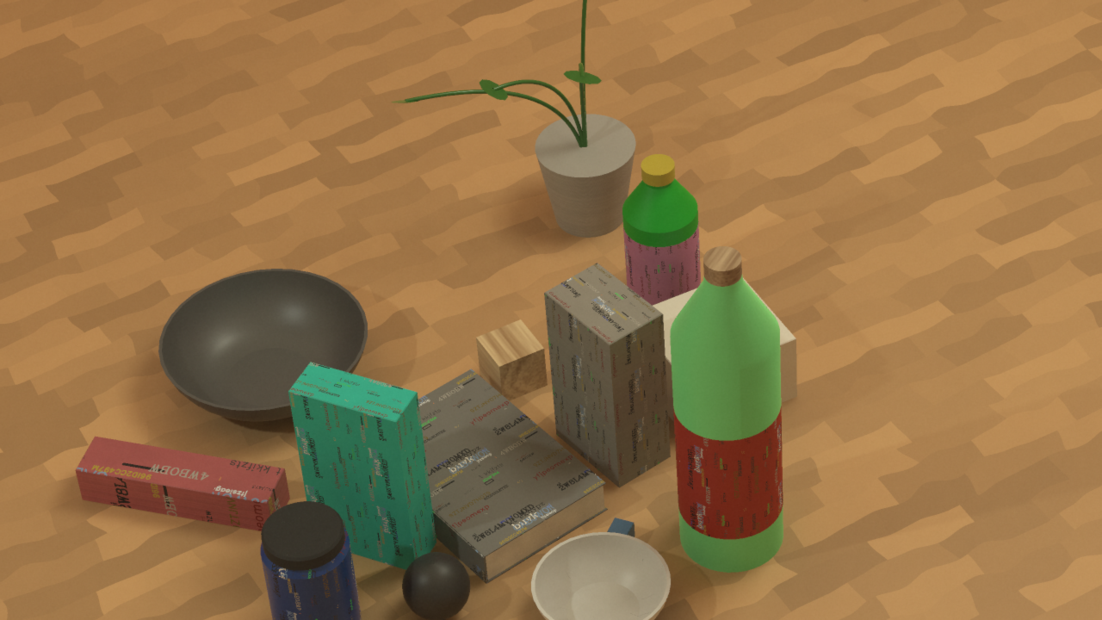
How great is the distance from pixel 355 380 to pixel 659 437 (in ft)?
0.963

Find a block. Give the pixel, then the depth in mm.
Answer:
[512,360], 2671 mm

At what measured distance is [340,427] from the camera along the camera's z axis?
8.084 feet

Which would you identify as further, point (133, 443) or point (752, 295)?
point (133, 443)

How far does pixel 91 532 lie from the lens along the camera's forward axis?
2.608 m

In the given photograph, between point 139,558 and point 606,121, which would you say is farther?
point 606,121

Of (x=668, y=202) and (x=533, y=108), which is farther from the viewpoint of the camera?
(x=533, y=108)

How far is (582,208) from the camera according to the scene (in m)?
2.827

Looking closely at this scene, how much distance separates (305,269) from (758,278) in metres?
0.430

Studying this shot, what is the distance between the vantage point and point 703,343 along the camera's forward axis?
7.775ft

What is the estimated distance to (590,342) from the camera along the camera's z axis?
99.27 inches

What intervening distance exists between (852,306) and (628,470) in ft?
0.986

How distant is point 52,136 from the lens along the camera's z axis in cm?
302.8

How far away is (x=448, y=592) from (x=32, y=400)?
0.495 meters

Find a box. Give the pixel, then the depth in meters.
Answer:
(365,461), 2.478 meters

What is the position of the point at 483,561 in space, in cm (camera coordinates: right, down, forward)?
(-5.7, 21.1, 251.6)

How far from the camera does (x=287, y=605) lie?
8.024ft

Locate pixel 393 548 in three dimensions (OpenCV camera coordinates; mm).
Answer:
(-133, 202, 2539)

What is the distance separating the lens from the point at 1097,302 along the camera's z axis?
9.008 ft
